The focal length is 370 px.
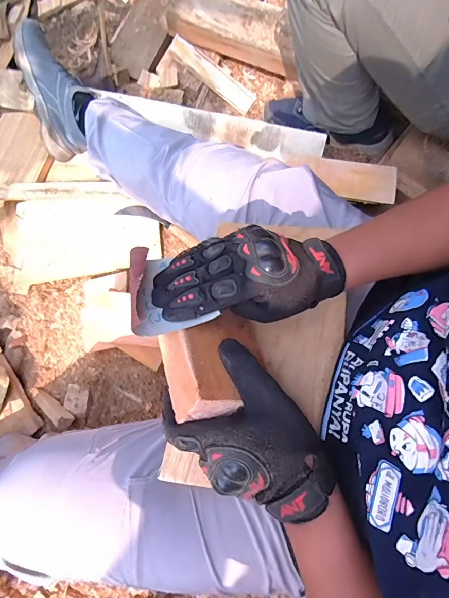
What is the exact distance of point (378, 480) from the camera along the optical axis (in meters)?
0.276

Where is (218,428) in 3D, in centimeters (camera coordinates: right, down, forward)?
(-0.5, 10.7, 30.3)

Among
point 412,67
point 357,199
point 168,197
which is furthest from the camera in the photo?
point 357,199

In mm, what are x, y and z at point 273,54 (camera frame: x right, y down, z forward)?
(109, -548, 819)

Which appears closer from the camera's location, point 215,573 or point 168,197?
point 215,573

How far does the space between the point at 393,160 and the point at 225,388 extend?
655 millimetres

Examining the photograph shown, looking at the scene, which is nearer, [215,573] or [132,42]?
[215,573]

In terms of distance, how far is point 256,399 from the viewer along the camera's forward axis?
31.0cm

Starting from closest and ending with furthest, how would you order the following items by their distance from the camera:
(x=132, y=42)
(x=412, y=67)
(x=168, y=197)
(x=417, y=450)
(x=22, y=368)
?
(x=417, y=450)
(x=412, y=67)
(x=168, y=197)
(x=22, y=368)
(x=132, y=42)

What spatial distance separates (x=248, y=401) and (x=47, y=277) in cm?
64.3

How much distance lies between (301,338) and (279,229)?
0.165 m

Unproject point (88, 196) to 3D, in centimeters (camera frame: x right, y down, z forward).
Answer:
(-30.3, -22.9, 81.3)

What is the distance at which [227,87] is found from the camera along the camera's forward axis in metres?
0.879

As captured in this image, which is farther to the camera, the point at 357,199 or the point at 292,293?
the point at 357,199

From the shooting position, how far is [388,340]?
0.335m

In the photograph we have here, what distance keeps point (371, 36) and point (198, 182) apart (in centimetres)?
31.1

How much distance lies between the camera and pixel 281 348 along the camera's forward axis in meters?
0.426

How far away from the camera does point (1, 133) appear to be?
0.964m

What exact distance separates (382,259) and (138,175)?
0.488 metres

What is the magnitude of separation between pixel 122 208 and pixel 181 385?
0.580 meters

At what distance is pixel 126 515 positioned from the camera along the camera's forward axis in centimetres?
35.8

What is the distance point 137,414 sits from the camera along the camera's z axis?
2.388 ft

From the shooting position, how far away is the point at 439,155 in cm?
72.0
